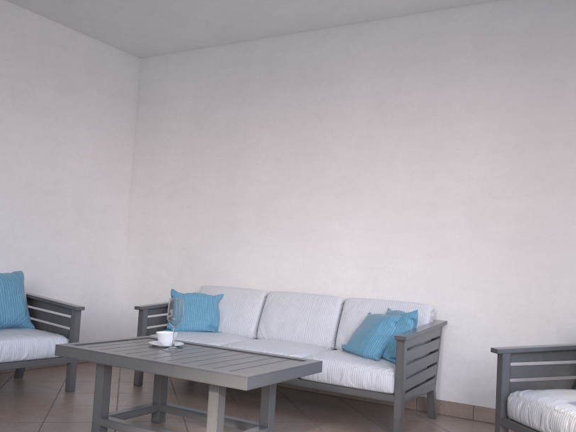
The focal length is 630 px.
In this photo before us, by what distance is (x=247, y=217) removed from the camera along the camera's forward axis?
5.36 metres

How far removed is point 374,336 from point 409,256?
81 centimetres

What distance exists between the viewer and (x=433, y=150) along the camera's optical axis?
15.0ft

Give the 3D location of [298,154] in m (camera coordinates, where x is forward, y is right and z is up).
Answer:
(5.16, 0.08, 0.50)

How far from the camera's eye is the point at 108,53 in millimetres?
5851

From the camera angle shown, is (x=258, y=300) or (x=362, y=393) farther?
(x=258, y=300)

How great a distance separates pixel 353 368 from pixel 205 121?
2.81 m

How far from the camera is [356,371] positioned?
151 inches

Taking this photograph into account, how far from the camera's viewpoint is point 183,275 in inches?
223

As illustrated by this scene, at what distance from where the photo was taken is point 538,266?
413 centimetres

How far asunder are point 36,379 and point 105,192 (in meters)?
1.81

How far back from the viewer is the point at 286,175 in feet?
17.1

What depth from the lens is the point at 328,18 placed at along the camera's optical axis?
4.94m

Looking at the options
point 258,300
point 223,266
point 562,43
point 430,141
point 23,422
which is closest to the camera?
point 23,422

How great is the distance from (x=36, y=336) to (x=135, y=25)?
266 cm

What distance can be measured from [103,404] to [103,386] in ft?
0.33

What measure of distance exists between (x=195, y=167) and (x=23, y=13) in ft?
6.09

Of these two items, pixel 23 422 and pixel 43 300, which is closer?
pixel 23 422

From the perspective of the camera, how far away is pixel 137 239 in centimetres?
599

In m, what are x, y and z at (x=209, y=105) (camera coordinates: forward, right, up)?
(5.69, -0.70, 0.99)

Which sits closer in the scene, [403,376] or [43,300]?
[403,376]

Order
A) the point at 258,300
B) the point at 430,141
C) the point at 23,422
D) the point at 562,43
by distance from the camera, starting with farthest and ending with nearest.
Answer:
the point at 258,300 > the point at 430,141 > the point at 562,43 > the point at 23,422

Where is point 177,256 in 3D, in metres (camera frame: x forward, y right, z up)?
(5.72, -1.00, -0.36)
